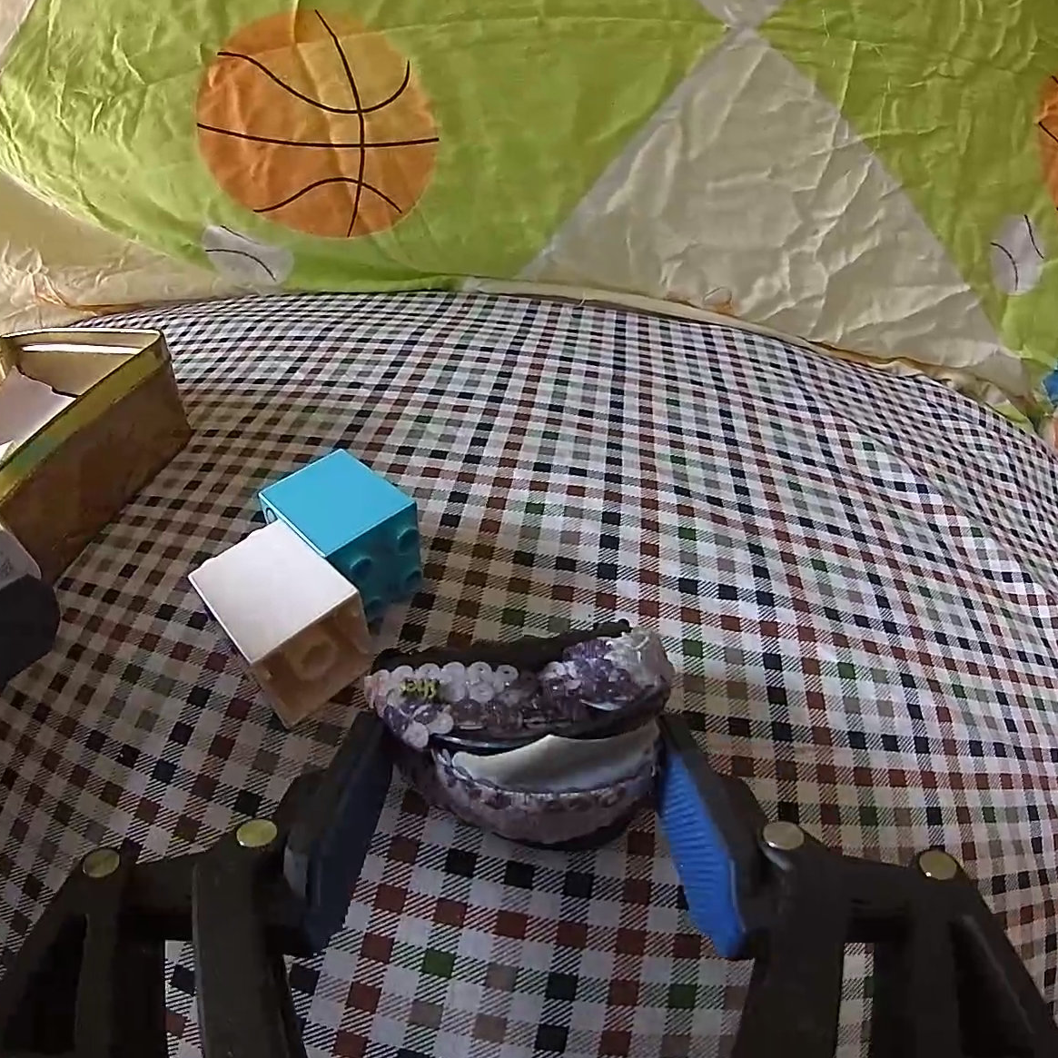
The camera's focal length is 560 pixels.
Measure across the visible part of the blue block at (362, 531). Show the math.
True span: about 5.1 cm
Edge pixels: (299, 469), (419, 588)
Apparent span = sqrt((419 - 299)^2 + (588 - 469)^2) = 169 px
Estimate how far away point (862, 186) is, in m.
0.229
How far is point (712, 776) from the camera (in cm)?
9.2
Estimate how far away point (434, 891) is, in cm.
10.9
